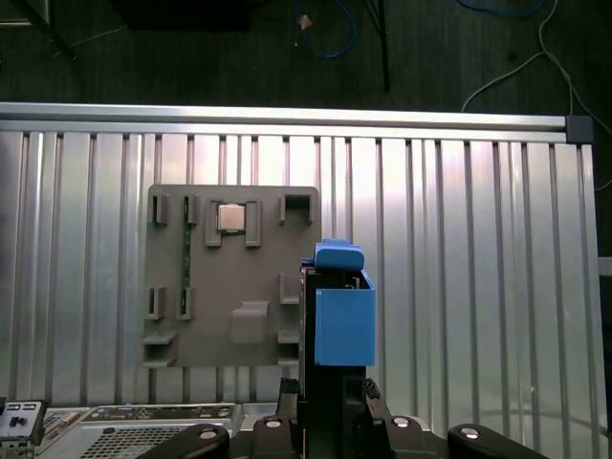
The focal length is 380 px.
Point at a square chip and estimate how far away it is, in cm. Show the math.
Position in the image: (230, 218)
Edges: (217, 218), (245, 218)
Size in pixels = 245 - 217 = 28 px
Physical size ≈ 3.2 cm
Distance from the camera = focal length · physical size / size in pixels = 380 · 3.2 / 28 = 43.4 cm
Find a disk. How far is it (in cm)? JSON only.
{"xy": [342, 325], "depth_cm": 11.9}
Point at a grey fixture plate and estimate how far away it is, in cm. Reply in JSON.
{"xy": [234, 287], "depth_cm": 45.1}
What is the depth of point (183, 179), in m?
0.465
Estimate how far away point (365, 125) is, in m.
0.494
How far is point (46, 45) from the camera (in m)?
1.290
